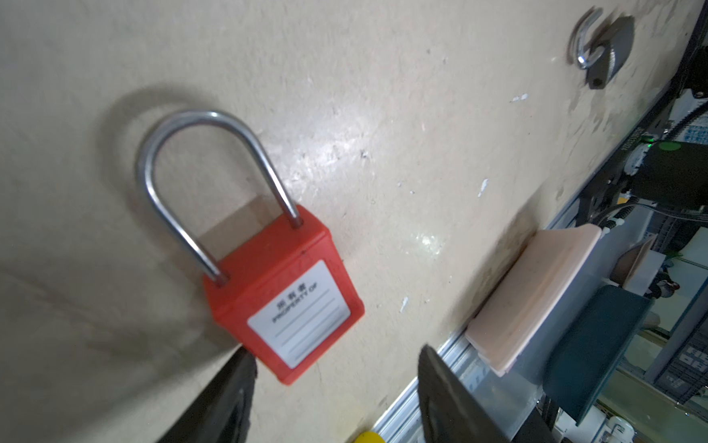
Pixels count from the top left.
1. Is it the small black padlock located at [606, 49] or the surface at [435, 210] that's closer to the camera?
The surface at [435, 210]
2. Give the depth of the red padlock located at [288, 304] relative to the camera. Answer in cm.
About 8.2 cm
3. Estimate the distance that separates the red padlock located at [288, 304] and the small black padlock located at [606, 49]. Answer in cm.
About 24.2 cm
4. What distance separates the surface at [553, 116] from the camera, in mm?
About 189 mm
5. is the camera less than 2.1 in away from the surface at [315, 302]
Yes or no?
No
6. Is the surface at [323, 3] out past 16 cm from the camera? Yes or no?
No
